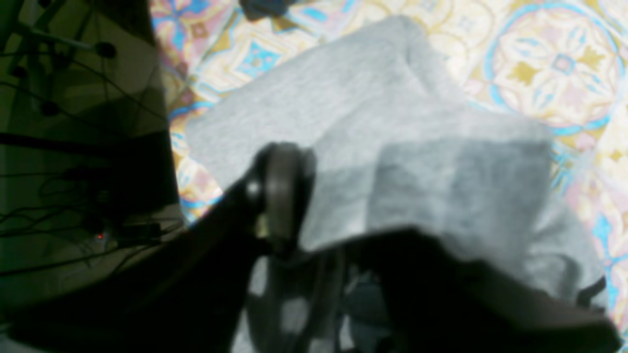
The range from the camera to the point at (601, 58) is 159 mm.
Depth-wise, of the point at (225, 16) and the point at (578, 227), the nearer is the point at (578, 227).
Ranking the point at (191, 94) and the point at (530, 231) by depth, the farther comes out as the point at (191, 94).
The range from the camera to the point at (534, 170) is 161 mm.
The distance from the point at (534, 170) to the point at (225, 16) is 245 mm.
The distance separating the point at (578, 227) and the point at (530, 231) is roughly 28 mm.
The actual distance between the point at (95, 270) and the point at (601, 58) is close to 1507 mm.
